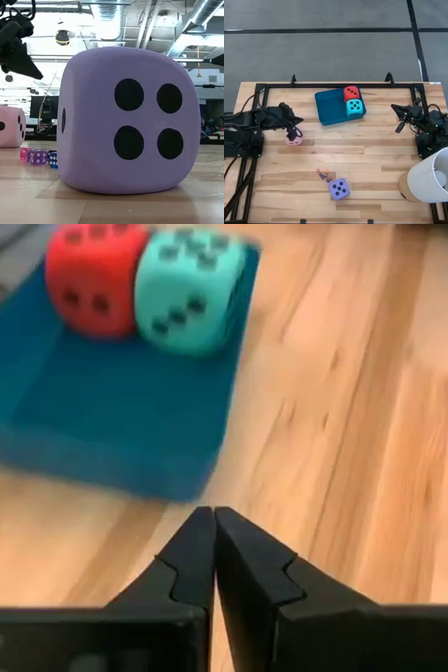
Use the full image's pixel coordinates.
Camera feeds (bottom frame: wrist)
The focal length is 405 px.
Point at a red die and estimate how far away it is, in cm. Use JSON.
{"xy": [97, 277], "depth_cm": 33.1}
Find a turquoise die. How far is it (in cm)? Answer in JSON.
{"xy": [189, 289], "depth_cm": 31.8}
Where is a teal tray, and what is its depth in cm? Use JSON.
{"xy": [92, 411], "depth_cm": 33.3}
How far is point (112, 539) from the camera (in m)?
0.27
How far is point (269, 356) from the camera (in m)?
0.38
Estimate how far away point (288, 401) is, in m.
0.34
